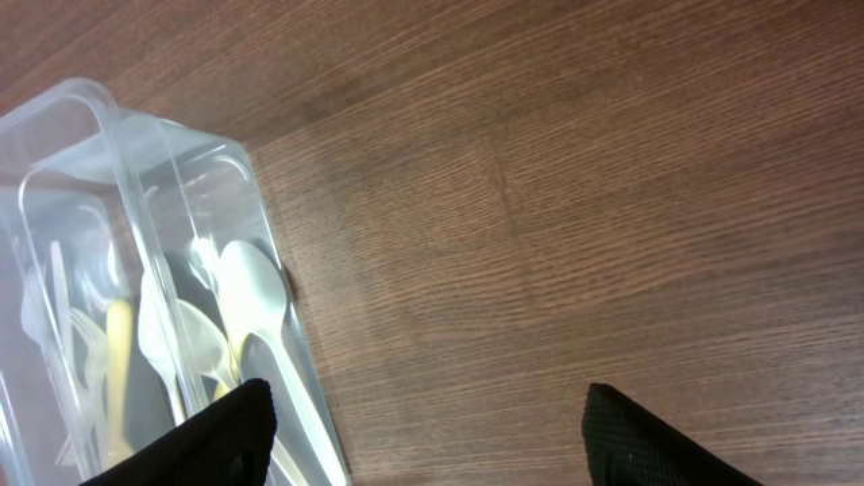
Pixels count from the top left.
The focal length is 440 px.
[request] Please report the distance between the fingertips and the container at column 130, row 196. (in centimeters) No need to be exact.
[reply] 19 cm
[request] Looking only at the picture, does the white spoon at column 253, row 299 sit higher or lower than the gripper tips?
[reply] higher
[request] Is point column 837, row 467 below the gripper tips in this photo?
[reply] yes
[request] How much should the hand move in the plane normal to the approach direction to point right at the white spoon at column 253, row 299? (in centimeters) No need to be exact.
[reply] left by 11 cm, down by 8 cm
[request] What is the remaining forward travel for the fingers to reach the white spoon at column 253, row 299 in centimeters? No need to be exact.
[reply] 16 cm
